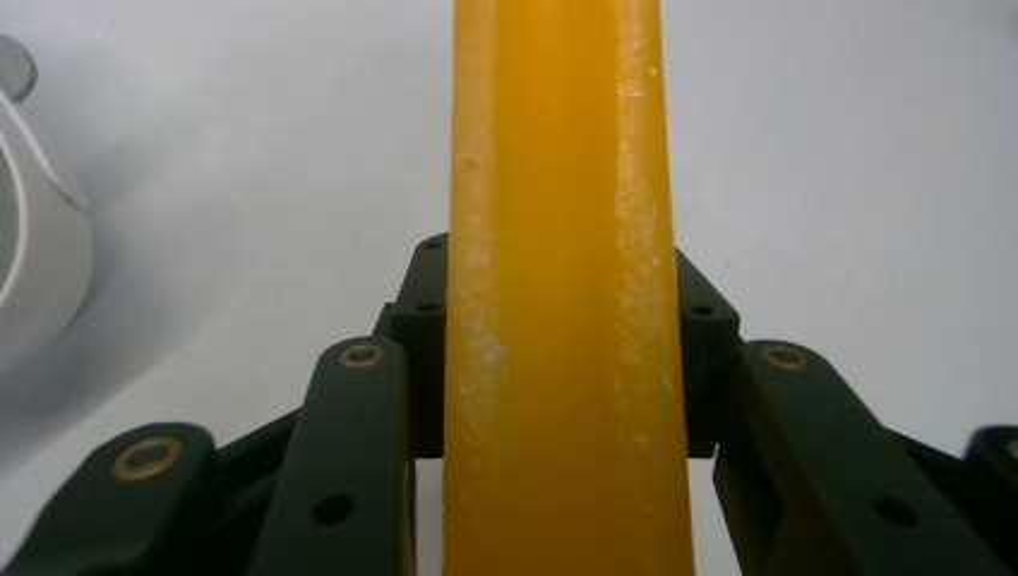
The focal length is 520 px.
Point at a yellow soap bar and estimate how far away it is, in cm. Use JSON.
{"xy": [567, 486], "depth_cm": 6.9}
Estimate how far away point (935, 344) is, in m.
0.207
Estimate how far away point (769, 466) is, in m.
0.064
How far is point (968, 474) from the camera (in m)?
0.061
